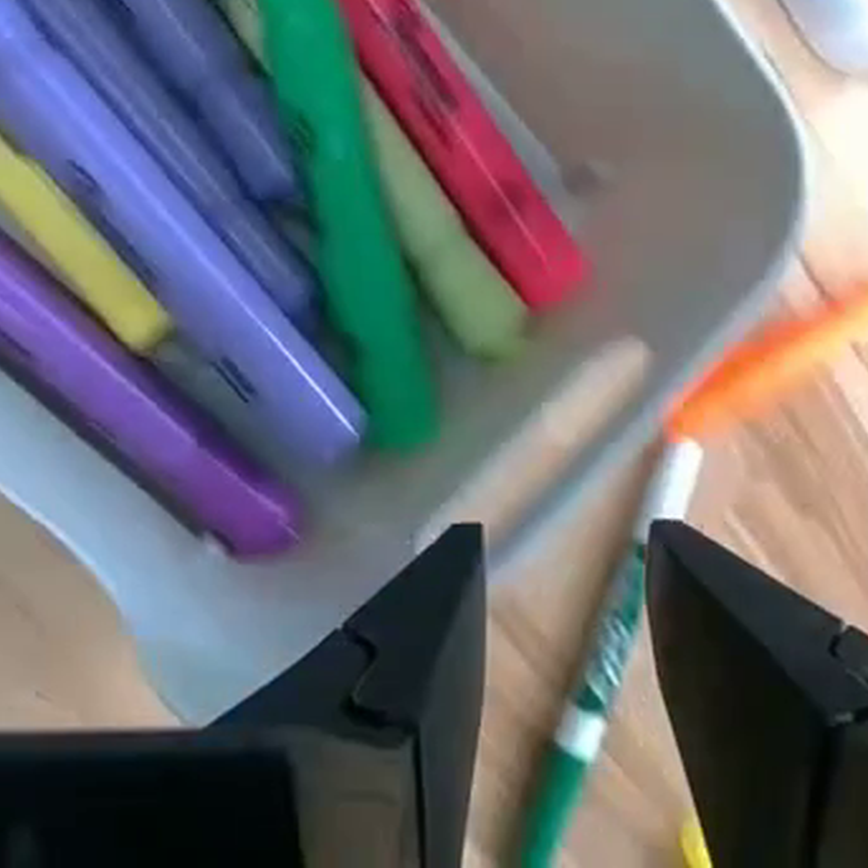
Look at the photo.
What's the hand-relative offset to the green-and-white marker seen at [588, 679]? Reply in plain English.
14 millimetres to the right, 91 millimetres down and 89 millimetres forward to get there.
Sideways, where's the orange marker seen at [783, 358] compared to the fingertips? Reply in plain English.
About 69 millimetres to the right.
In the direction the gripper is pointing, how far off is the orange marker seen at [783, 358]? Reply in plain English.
Something like 125 millimetres.
